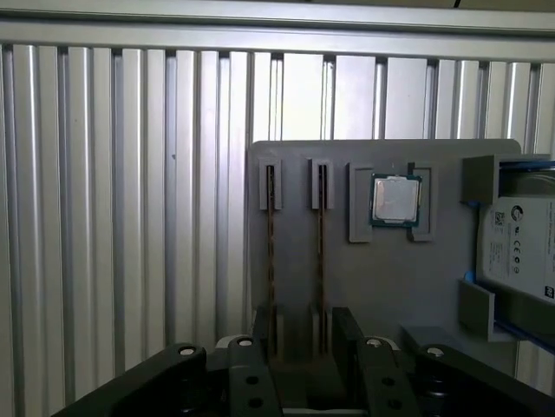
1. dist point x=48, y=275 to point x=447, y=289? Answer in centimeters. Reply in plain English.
approx 30.8 cm
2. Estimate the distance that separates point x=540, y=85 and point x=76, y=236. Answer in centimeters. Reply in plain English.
Looks like 37.3 cm.
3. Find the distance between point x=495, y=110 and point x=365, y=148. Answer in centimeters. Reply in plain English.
Best guess: 10.6 cm.
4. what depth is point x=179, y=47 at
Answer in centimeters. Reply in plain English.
Roughly 25.2 cm from the viewpoint.
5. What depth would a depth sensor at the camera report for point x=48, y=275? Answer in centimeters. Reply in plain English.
26.3 cm from the camera.
